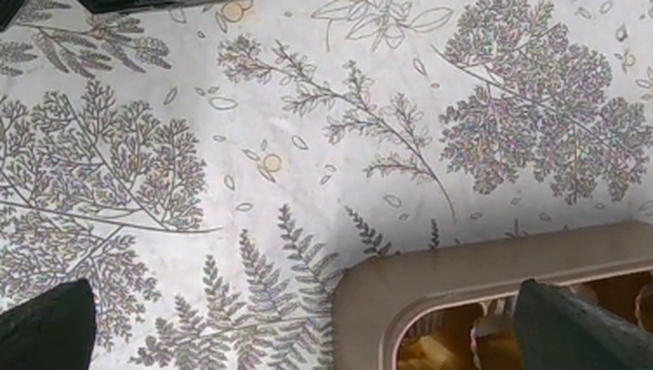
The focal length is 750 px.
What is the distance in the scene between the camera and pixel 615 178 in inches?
14.66

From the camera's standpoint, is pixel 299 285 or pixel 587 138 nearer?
pixel 299 285

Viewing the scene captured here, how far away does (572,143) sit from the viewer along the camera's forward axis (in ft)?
1.180

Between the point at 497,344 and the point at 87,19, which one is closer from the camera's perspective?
the point at 87,19

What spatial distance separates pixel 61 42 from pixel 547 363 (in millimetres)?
215

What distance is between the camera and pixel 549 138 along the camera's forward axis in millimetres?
354

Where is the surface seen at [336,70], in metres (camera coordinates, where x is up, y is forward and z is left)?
(0.047, 0.312, -0.004)

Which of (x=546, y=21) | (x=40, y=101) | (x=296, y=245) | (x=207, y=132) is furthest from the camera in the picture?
(x=546, y=21)

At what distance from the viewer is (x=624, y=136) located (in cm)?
37.0

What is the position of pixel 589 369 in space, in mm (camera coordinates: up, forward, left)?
(-27, 110, -39)

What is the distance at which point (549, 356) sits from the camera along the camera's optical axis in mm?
130

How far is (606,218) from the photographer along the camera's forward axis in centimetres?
37.6

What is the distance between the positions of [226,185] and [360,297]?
7.3 centimetres

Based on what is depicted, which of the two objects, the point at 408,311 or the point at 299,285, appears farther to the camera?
the point at 299,285

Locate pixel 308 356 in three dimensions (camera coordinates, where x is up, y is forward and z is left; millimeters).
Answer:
(-77, 332, 8)

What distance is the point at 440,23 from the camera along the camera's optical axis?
1.065ft

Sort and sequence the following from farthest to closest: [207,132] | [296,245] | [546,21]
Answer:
[546,21] → [296,245] → [207,132]

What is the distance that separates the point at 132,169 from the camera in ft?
0.954

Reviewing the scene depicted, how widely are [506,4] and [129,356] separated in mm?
222

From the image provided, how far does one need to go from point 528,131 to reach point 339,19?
107 millimetres

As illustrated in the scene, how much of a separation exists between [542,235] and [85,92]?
0.218m

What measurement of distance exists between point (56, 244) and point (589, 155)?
248 millimetres

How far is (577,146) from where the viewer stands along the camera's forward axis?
361mm
